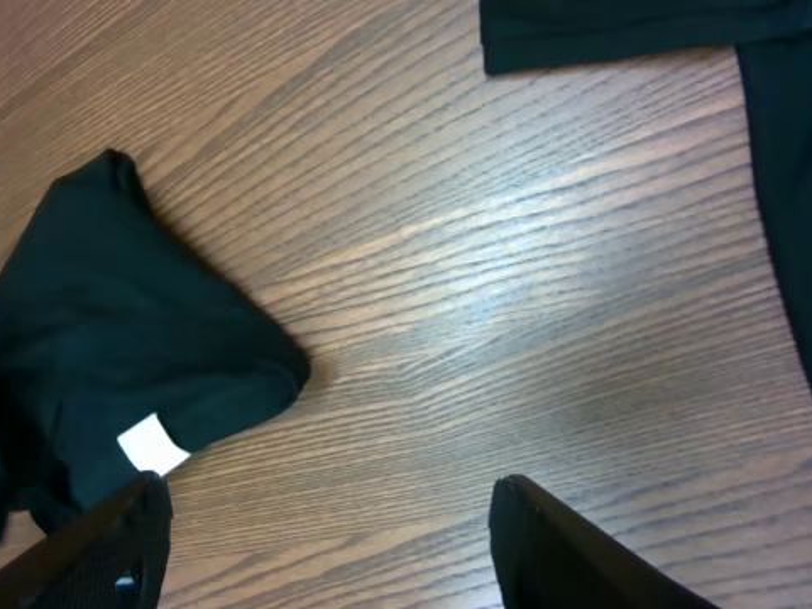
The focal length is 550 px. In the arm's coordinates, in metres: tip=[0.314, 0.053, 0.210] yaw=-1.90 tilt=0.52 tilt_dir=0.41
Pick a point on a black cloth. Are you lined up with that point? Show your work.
Black cloth: at (804, 39)
Spot straight below the gripper: (475, 347)
Error right in the picture ~ 0.136 m
Error up in the picture ~ 0.140 m
Picture right, in the arm's axes = (cos(yaw), sin(yaw)) = (cos(-1.90), sin(-1.90)) = (-0.323, -0.946)
Picture up, in the arm's axes = (-sin(yaw), cos(yaw)) = (0.946, -0.323)
Move = error right * picture right + error up * picture up = 0.136 * (-0.323, -0.946) + 0.140 * (0.946, -0.323) = (0.089, -0.174) m
New position = tip + move = (0.314, 0.053) + (0.089, -0.174) = (0.403, -0.121) m
Distance to move = sqrt(0.089**2 + (-0.174)**2) = 0.195 m
Lined up (within 0.02 m)? 0.195 >= 0.02, so no
